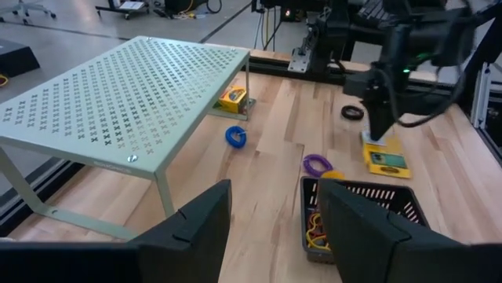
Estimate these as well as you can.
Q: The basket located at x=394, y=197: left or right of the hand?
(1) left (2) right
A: 2
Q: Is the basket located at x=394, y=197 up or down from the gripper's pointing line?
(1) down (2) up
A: 1
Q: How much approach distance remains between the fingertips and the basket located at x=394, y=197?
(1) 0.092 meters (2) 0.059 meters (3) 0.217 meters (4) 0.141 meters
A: 3
